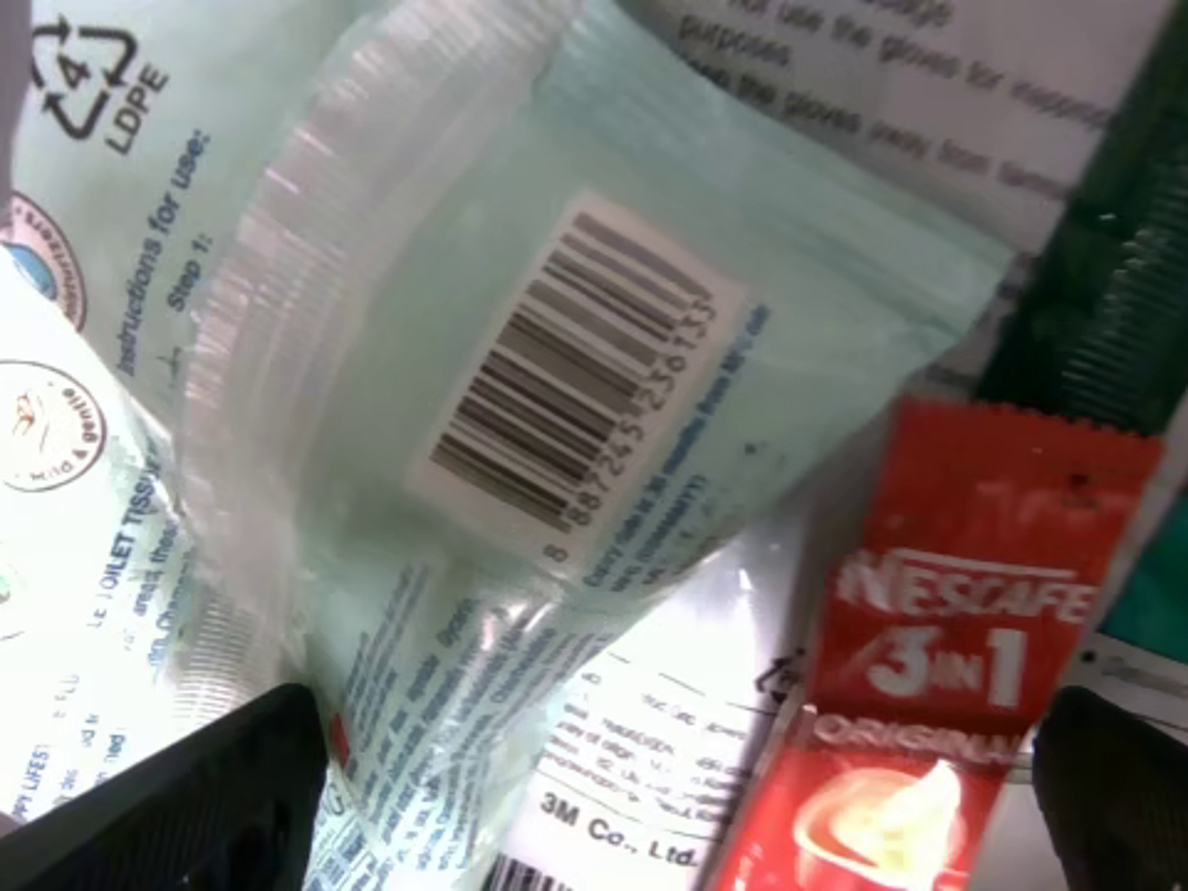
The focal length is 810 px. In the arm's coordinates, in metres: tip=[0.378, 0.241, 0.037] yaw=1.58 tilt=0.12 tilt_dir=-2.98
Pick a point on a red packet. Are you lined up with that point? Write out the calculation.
Red packet: pixel (966, 590)
Going straight down, the gripper lands at: (665, 709)
Offset right in the image: about 0.032 m
Offset up in the image: about 0.020 m
Image right, in the arm's axes = (cos(yaw), sin(yaw)) = (cos(1.58), sin(1.58)) = (-0.009, 1.000)
Image up, in the arm's axes = (-sin(yaw), cos(yaw)) = (-1.000, -0.009)
Move = offset right * image right + offset up * image up = 0.032 * (-0.009, 1.000) + 0.020 * (-1.000, -0.009) = (-0.020, 0.032) m
Goal = tip + move = (0.378, 0.241) + (-0.020, 0.032) = (0.358, 0.273) m
Length of the move = sqrt((-0.020)^2 + 0.032^2) = 0.038 m
Lined up (within 0.02 m)? 0.038 >= 0.02, so no
